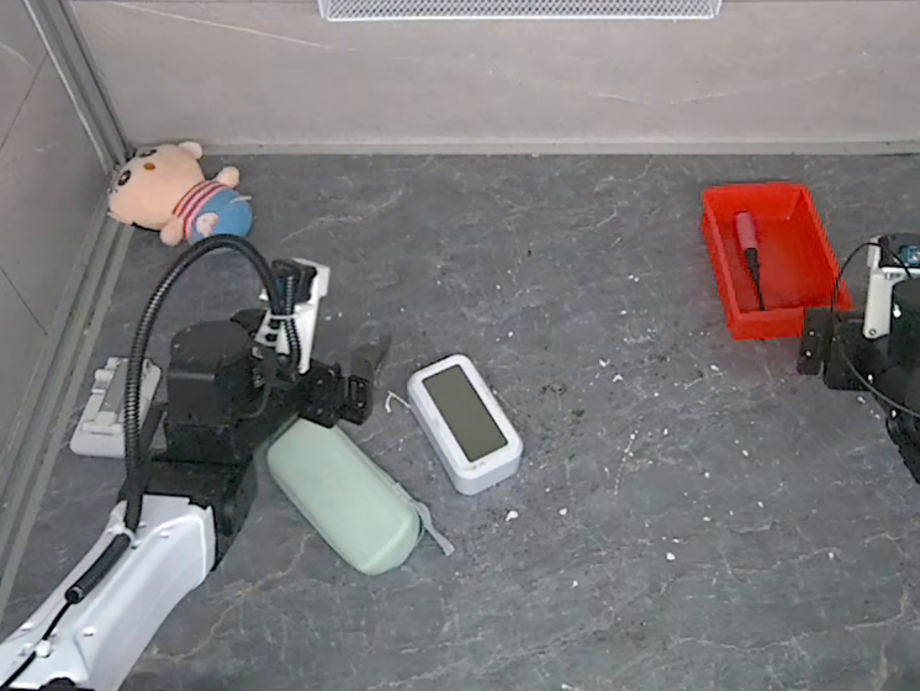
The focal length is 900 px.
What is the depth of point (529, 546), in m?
0.890
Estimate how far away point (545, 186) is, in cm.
120.0
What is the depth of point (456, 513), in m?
0.909
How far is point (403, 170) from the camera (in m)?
1.218
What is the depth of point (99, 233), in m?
1.212
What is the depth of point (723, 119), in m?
1.229
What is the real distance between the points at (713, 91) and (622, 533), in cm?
59.4
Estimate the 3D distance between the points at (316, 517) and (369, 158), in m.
0.514
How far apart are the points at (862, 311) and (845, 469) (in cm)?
23.4
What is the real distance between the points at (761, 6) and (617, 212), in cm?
30.8
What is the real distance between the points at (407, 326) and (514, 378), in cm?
14.4
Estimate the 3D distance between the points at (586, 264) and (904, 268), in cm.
42.7
